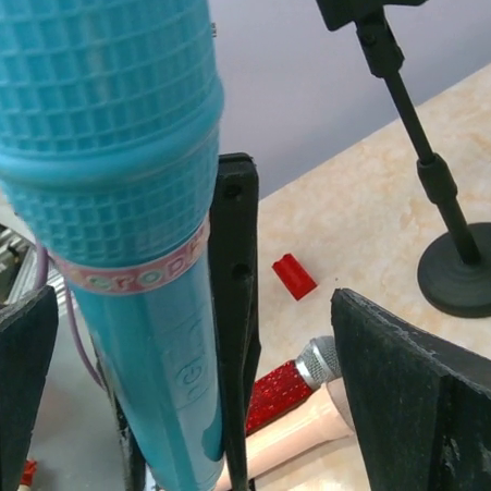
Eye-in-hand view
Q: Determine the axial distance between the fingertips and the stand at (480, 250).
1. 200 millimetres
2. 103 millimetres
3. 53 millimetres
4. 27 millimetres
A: 1
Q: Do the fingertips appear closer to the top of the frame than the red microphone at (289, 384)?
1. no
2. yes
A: 2
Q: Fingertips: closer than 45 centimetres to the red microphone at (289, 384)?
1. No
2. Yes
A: 2
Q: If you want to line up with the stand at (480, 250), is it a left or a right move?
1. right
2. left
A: 1
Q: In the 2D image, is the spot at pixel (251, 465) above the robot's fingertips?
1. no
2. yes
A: 1
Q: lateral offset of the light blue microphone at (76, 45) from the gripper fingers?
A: Left by 13 millimetres.
